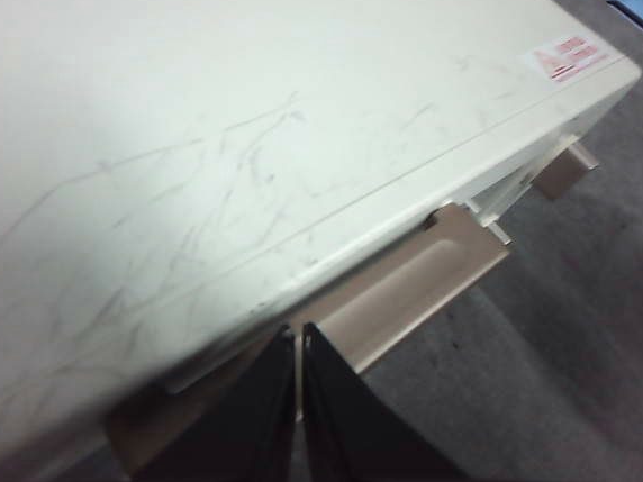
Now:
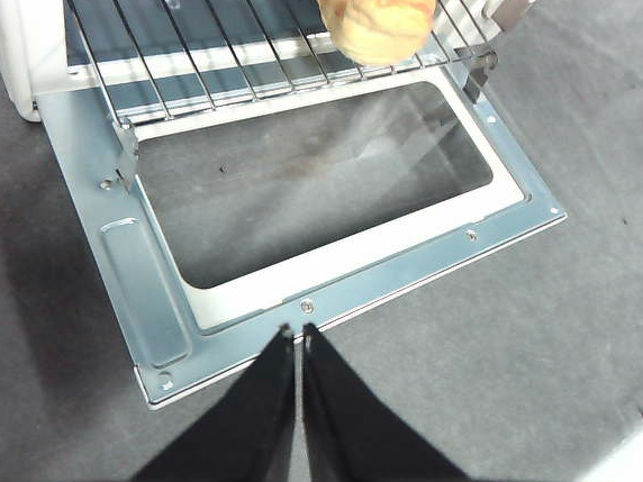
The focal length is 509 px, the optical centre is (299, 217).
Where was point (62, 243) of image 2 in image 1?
out of view
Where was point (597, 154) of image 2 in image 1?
[608, 338]
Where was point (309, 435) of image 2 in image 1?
on the gripper
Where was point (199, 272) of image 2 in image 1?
out of view
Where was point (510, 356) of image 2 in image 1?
out of view
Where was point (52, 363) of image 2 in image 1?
out of view
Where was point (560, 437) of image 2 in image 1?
out of view
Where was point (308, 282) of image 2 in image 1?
out of view
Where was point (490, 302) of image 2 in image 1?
out of view
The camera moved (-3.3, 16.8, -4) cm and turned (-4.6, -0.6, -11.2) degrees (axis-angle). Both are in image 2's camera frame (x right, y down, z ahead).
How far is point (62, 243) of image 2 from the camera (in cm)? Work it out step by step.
Same point in image 1: out of view, so can't triangulate
Estimated depth: about 27.2 cm
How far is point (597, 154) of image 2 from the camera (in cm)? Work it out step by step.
Same point in image 1: (608, 338)
Lens distortion: small
With the camera's turn undone = (608, 338) rotated by (4.6, 0.6, 11.2) degrees = (584, 353)
Parallax in y = 353 - 154 = 199 px
Pixels from centre = 353 - 217 = 136 px
Depth = (focal length * move down - pixels from centre * move ahead) / parallax = (509 * 16.8 - 136 * (-4)) / 199 = (8551.2 - (-544)) / 199 = 9095.2 / 199 = 45.7 cm
